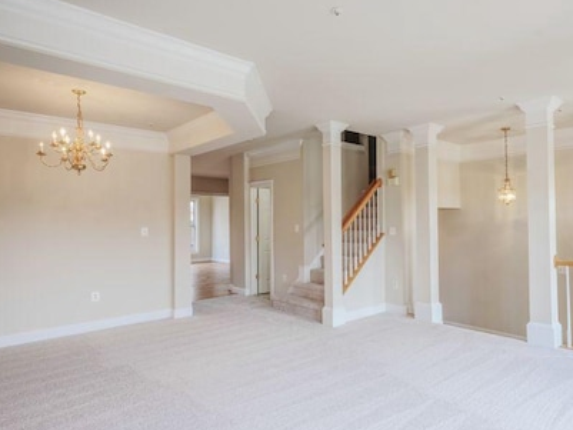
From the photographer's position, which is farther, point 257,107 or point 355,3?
point 257,107

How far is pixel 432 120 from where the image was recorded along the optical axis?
16.3 feet

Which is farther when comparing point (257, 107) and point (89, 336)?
point (89, 336)

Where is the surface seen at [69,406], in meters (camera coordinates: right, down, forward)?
(-1.59, 1.43, 3.19)

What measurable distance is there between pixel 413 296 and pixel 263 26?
165 inches

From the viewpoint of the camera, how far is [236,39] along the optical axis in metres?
2.89

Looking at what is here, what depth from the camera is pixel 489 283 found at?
624cm

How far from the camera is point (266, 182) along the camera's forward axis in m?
7.45

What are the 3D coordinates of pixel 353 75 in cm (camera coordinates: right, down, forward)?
(61, -123, 346)

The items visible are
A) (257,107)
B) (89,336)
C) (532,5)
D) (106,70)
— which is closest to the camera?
(532,5)

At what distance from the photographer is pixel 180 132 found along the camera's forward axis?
5638 mm

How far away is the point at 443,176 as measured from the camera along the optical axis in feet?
20.7

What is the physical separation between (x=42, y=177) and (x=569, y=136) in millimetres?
6842

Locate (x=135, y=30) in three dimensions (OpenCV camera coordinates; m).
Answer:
(-0.99, -1.23, 2.80)

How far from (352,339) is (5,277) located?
397 cm

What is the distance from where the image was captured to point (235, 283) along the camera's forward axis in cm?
802

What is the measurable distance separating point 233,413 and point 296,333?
2006 millimetres

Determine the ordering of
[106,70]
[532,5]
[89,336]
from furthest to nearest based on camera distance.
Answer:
[89,336] → [106,70] → [532,5]

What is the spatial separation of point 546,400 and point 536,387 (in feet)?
0.78

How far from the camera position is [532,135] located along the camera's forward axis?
13.4ft

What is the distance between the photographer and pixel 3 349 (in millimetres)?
4738

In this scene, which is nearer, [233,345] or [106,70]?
[106,70]

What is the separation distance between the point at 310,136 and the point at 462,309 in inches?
155
